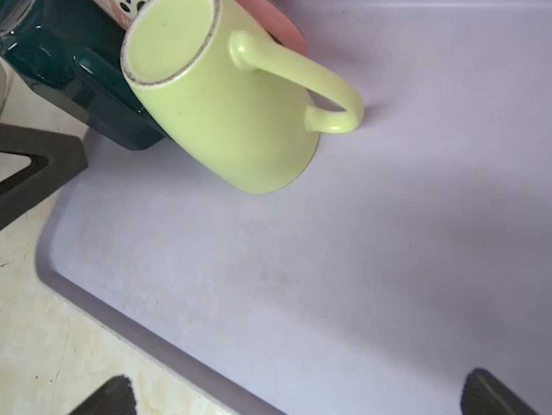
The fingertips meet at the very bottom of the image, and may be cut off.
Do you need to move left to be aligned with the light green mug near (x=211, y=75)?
yes
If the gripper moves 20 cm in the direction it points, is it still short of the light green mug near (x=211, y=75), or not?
no
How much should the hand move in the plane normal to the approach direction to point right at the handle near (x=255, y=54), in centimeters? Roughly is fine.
left: 2 cm / up: 7 cm
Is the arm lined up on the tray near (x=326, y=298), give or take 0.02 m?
no
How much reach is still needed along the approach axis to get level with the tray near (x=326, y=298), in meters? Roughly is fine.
0.09 m
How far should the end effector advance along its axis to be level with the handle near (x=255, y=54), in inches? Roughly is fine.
4 in
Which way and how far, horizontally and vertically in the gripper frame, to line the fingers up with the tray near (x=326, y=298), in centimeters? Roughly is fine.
right: 1 cm / down: 5 cm
